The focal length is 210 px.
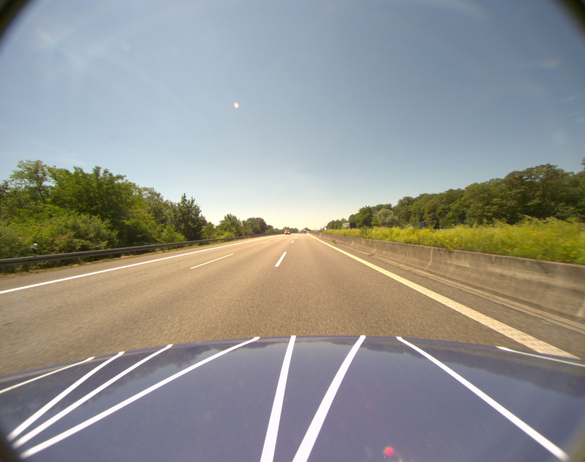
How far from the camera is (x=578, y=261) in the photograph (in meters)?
3.53

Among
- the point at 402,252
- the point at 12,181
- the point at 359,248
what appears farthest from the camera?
the point at 12,181

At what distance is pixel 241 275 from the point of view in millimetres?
7961

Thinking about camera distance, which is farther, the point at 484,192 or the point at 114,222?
the point at 484,192

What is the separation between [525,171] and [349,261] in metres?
97.3

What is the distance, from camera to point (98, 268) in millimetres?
10872

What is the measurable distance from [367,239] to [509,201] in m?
85.9

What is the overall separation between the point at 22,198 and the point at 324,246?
50.9 metres

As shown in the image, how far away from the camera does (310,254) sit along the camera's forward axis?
1363 centimetres

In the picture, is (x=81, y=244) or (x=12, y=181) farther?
(x=12, y=181)

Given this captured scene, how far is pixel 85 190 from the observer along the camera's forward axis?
655 inches

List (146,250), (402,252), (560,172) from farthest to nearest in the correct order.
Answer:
(560,172) → (146,250) → (402,252)

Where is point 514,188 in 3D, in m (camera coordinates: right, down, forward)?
(75.69, -15.34, 70.28)

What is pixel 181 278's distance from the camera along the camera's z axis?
769 centimetres

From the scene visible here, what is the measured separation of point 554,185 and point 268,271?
352 ft

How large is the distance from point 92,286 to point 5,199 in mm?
47312

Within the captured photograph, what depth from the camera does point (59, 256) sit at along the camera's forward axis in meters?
11.3

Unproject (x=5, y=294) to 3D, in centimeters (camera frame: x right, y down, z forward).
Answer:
(-876, 187, 624)

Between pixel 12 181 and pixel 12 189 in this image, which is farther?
pixel 12 181

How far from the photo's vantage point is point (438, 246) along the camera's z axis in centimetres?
684

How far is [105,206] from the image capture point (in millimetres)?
18153

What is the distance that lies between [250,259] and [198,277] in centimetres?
469

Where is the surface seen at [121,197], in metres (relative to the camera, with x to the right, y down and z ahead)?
(-14.92, -3.09, 17.86)
